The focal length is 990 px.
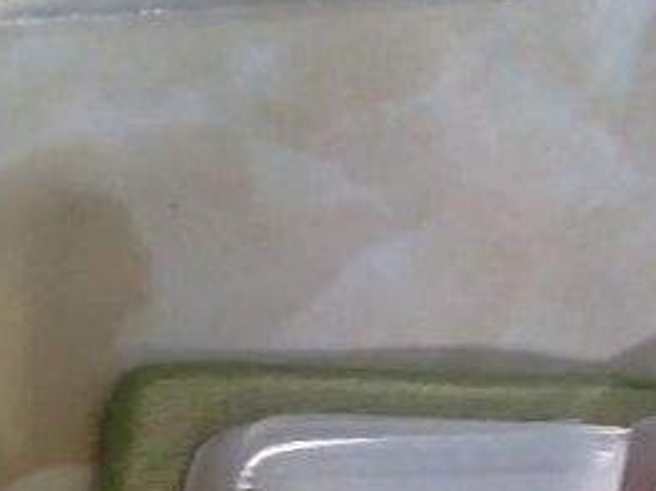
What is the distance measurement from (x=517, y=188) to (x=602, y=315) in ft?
0.093

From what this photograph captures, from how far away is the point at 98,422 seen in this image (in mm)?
84

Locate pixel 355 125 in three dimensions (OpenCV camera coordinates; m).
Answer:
(0.003, -0.012, 0.100)

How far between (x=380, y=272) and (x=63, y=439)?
0.039 meters

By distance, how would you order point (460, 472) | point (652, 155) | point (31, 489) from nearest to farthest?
point (31, 489), point (460, 472), point (652, 155)

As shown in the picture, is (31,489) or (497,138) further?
(497,138)

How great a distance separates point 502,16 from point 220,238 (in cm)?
4.5

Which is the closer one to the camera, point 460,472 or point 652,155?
point 460,472

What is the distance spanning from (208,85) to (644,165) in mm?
75

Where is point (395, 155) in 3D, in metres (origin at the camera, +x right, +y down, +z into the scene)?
(0.007, -0.009, 0.105)

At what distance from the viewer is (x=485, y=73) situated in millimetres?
113

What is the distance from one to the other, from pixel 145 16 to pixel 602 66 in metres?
0.068

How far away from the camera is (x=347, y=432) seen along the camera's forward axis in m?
0.093

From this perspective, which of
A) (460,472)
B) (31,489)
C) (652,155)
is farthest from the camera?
(652,155)

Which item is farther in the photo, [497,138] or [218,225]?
[497,138]

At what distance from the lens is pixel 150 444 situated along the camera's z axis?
0.084 meters

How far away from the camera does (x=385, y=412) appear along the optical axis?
0.346 ft

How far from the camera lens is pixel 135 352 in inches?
3.37

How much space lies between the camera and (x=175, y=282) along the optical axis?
0.287 ft

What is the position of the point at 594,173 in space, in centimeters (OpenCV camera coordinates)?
(3.5, -0.9, 13.1)

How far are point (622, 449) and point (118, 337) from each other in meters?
0.071

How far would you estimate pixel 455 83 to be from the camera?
0.360ft

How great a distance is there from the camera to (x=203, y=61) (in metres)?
0.087
